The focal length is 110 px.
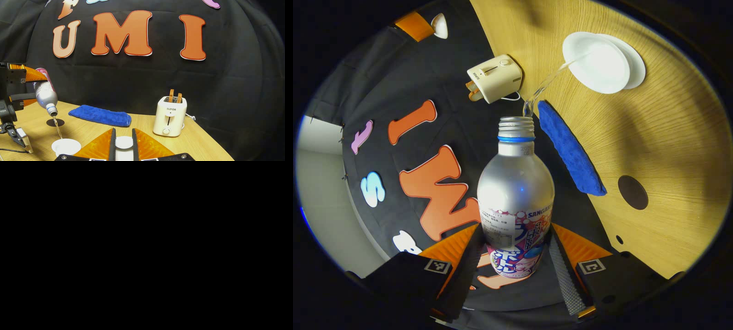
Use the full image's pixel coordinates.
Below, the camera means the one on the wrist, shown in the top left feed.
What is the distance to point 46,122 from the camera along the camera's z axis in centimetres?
33.5

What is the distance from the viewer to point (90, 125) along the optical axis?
43.5 cm

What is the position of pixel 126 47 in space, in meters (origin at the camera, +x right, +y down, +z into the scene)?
(-0.081, -0.204, 0.569)

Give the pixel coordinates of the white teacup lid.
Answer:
[124,143]

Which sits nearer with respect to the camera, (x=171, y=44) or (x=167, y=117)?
(x=167, y=117)

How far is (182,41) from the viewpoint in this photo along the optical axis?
1.667ft

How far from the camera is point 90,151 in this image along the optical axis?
0.251 feet

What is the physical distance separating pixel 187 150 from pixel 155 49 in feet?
1.719

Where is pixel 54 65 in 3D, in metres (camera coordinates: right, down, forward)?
(-0.678, -0.138, 0.649)

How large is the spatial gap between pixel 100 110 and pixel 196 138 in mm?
548

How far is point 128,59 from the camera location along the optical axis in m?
0.584

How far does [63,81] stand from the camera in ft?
2.151

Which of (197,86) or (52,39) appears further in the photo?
(52,39)

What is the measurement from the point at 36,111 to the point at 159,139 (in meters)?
0.702

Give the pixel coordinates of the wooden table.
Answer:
(204, 151)

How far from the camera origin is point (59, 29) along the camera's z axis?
61.3 centimetres

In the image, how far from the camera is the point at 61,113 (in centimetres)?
48.9

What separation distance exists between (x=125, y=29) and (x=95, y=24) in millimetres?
224

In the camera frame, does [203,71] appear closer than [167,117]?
No
